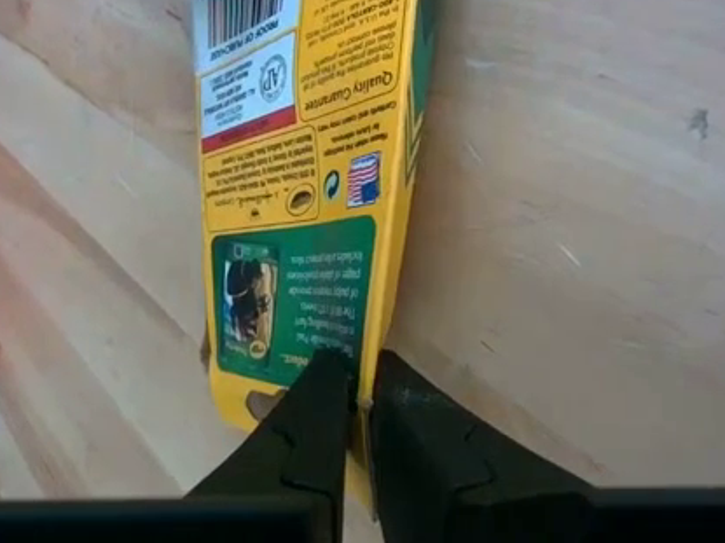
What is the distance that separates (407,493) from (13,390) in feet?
0.81

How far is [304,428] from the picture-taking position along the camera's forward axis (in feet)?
0.24

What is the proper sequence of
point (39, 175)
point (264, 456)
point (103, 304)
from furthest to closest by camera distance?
1. point (39, 175)
2. point (103, 304)
3. point (264, 456)

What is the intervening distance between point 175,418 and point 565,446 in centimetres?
11.8

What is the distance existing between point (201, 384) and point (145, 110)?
0.09 metres

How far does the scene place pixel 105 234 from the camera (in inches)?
7.62

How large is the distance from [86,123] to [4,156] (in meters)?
0.08

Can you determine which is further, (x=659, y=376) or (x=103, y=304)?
(x=103, y=304)

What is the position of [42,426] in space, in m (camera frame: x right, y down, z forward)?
(-0.140, 0.068, 0.234)

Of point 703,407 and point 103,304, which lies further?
point 103,304

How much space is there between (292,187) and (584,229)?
56 millimetres

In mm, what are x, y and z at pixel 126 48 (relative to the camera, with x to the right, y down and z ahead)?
(-77, -73, 181)

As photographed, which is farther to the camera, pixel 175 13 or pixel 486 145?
pixel 175 13

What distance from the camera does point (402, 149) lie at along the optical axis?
0.10 meters

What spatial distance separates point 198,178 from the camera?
0.16m

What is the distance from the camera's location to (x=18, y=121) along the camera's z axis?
0.24 meters

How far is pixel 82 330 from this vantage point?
0.682 feet

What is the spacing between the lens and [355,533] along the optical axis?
0.13m

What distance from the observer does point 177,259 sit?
6.60 inches

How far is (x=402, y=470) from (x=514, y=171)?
55mm

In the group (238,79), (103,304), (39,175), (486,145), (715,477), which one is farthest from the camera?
(39,175)

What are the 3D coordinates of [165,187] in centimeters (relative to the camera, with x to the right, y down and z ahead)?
(-6.1, -2.6, 17.0)

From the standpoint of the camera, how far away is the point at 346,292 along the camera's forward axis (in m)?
0.10
